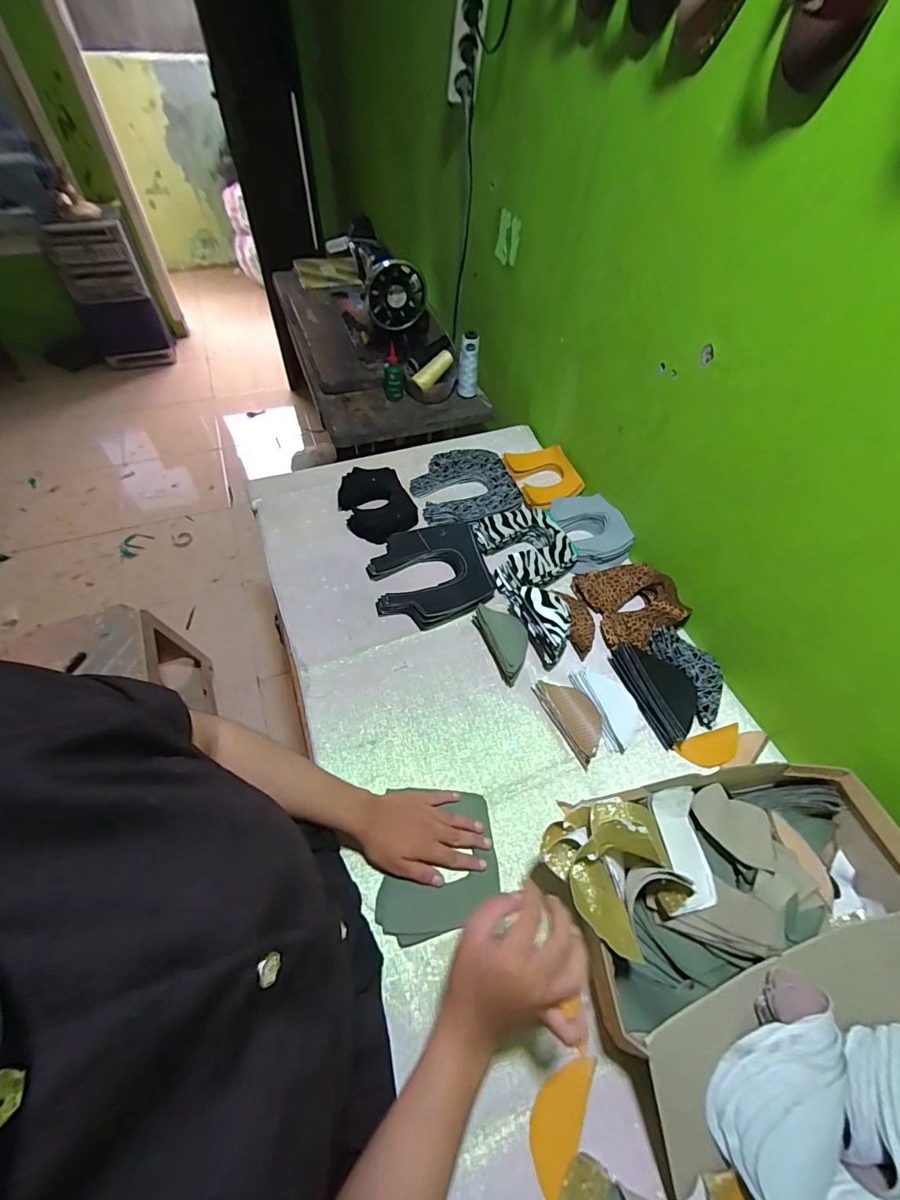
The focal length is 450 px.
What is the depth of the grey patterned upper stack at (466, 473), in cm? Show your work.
Edge pixels: (409, 489), (520, 489)
True size ~ 21.5 cm
Size in pixels = 520 - 409 = 111 px
Distance from the camera = focal length * true size / size in pixels = 450 * 21.5 / 111 = 87.2 cm
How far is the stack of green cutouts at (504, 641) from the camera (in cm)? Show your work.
Edge pixels: (478, 607), (516, 680)
True size ~ 12.6 cm
Size in pixels = sqrt((516 - 478)**2 + (680 - 607)**2) = 82 px
Distance from the camera = focal length * true size / size in pixels = 450 * 12.6 / 82 = 69.1 cm
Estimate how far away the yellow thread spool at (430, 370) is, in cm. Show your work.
Edge pixels: (416, 386), (452, 355)
True size ~ 11.0 cm
Size in pixels = sqrt((452 - 416)**2 + (386 - 355)**2) = 48 px
Distance from the camera = focal length * true size / size in pixels = 450 * 11.0 / 48 = 103.1 cm
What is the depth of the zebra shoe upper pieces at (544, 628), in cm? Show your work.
Edge pixels: (516, 589), (558, 663)
True size ~ 13.0 cm
Size in pixels = sqrt((558 - 516)**2 + (663 - 589)**2) = 85 px
Distance from the camera = focal length * true size / size in pixels = 450 * 13.0 / 85 = 68.8 cm
